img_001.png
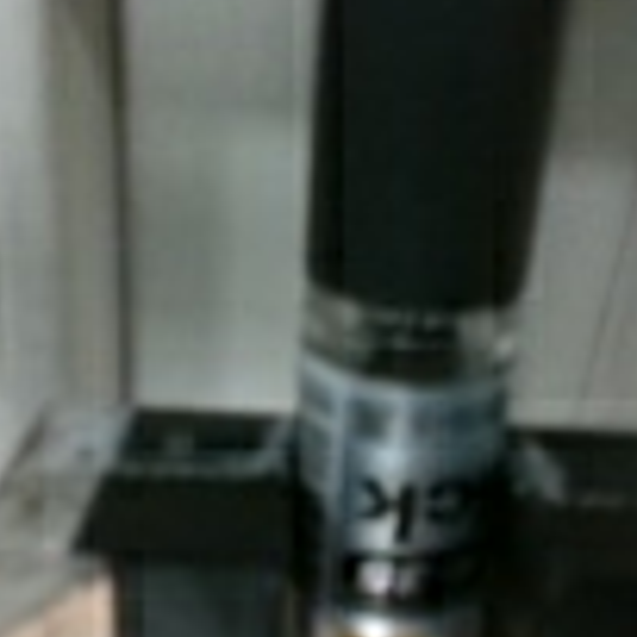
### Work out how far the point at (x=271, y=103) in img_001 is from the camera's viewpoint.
approx. 90 mm

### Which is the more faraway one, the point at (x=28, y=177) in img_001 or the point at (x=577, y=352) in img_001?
the point at (x=577, y=352) in img_001

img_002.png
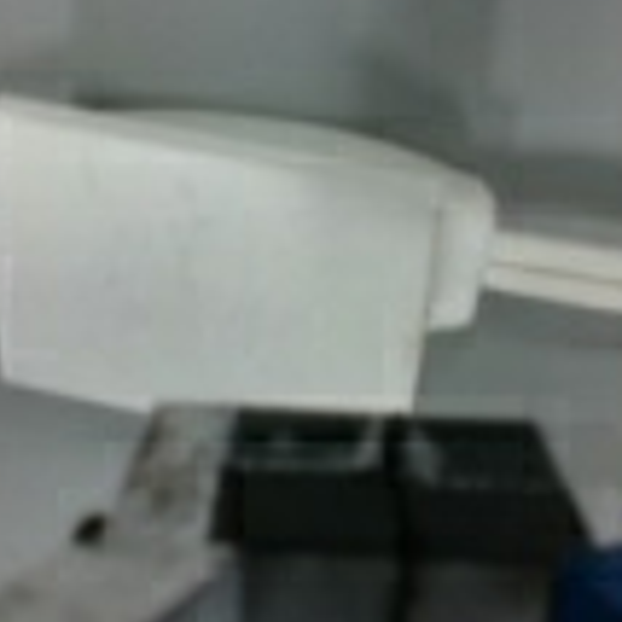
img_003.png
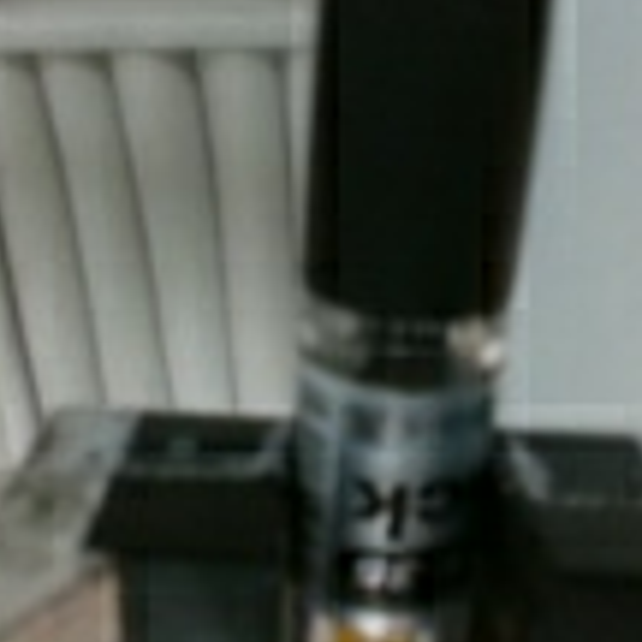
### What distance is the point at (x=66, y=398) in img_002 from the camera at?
approx. 123 mm

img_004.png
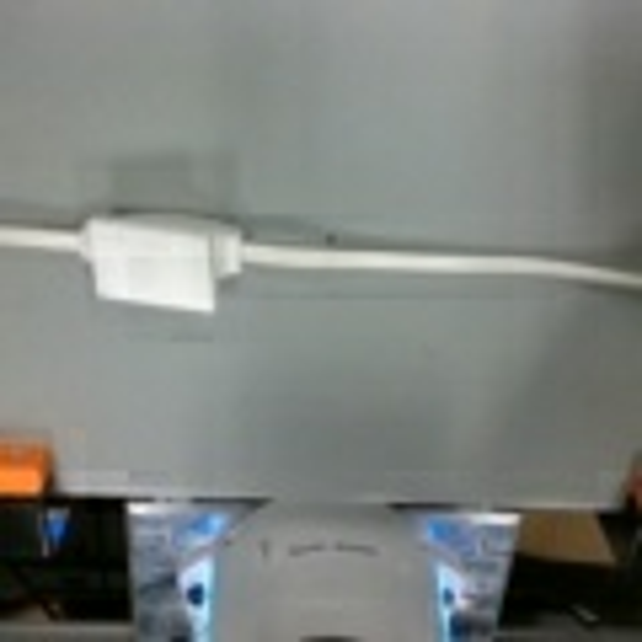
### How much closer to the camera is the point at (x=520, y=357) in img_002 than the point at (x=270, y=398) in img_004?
229 mm

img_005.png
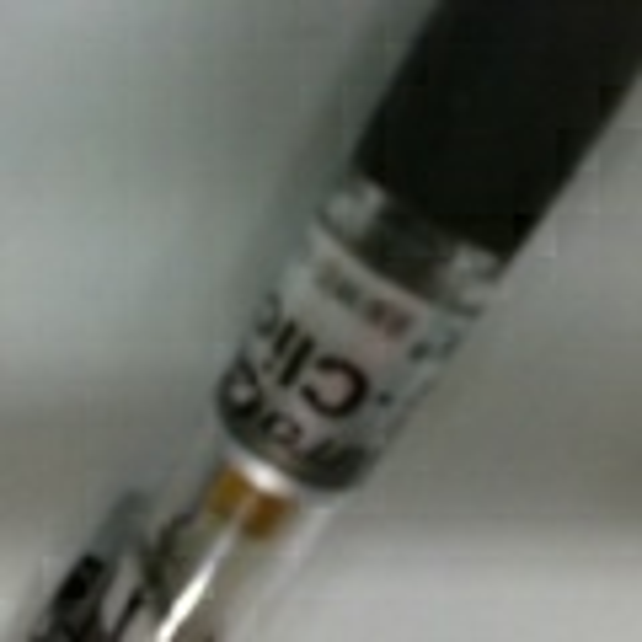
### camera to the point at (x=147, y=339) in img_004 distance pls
approx. 331 mm

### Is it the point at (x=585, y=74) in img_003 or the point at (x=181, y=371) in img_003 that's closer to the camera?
the point at (x=181, y=371) in img_003

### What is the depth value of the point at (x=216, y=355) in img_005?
approx. 60 mm

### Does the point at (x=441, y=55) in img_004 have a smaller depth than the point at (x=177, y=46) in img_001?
no

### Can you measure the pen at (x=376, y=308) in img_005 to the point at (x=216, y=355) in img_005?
approx. 18 mm

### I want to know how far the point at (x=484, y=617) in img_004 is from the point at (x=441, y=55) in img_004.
approx. 422 mm

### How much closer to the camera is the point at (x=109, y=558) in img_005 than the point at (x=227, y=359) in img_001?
41 mm

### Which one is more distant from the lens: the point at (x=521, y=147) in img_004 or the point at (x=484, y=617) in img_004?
the point at (x=484, y=617) in img_004

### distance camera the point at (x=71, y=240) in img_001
approx. 84 mm

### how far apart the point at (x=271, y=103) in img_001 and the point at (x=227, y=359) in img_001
approx. 29 mm

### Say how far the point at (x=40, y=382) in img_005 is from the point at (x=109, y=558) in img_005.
approx. 15 mm

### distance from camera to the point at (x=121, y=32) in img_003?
approx. 116 mm

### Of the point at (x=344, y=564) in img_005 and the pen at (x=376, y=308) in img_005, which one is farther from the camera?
the point at (x=344, y=564) in img_005

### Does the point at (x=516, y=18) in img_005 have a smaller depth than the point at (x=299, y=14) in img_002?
yes

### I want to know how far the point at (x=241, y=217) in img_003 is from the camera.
approx. 129 mm

